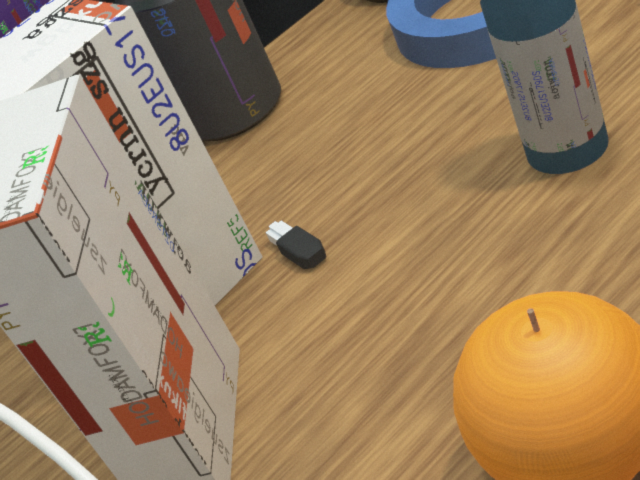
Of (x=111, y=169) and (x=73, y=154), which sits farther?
(x=111, y=169)

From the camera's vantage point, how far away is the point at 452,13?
755 mm

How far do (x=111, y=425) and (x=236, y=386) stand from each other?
0.321 ft

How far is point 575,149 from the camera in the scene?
57.7cm

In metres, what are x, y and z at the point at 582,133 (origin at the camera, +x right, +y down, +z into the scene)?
(0.136, -0.055, 0.573)

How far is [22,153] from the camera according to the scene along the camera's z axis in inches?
17.01

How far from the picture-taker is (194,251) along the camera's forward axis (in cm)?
58.9

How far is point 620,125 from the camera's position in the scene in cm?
60.1

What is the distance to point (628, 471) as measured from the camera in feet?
1.326

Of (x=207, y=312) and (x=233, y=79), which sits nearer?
(x=207, y=312)

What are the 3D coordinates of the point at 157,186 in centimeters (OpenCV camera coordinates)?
(-8.3, -2.7, 56.1)

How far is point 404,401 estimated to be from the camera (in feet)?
1.665

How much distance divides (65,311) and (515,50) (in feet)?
0.844

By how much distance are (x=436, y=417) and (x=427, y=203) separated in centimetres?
15.3

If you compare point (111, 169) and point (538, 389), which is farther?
point (111, 169)

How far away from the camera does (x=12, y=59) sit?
0.527 metres

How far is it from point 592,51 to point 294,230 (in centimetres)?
21.3
